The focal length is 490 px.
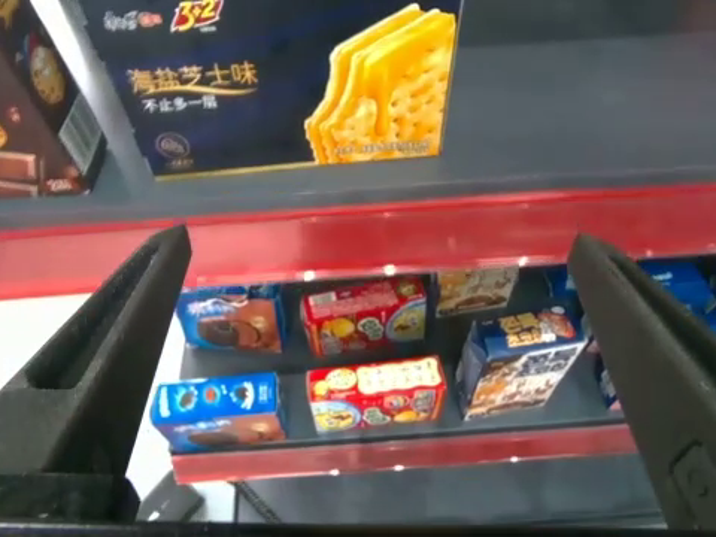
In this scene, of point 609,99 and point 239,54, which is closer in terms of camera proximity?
point 239,54

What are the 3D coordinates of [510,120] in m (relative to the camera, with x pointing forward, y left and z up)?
(0.237, -0.073, 0.071)

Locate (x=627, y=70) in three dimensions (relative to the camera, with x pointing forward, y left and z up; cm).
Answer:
(26.9, -14.6, 10.7)

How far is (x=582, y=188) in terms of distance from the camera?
211mm

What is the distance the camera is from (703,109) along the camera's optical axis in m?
0.251

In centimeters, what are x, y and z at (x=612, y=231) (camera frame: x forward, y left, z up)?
(22.1, -11.3, 1.6)

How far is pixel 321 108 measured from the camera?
0.178m

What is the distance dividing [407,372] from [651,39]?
32.6cm

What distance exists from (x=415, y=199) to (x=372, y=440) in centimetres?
37.1

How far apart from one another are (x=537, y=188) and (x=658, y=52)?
146mm

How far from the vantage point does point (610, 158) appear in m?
0.224

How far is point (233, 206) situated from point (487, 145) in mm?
116

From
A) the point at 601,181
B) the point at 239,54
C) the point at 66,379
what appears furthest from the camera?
the point at 601,181

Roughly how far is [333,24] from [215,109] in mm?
51

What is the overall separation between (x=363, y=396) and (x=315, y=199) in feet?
1.021

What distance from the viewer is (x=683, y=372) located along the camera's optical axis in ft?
0.273

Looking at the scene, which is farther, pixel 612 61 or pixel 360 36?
pixel 612 61

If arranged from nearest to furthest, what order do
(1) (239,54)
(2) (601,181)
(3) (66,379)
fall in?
(3) (66,379)
(1) (239,54)
(2) (601,181)

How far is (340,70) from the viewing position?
0.166 metres

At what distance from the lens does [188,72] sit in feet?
0.524

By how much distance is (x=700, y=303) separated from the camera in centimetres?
51.7

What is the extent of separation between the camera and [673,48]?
0.285 metres
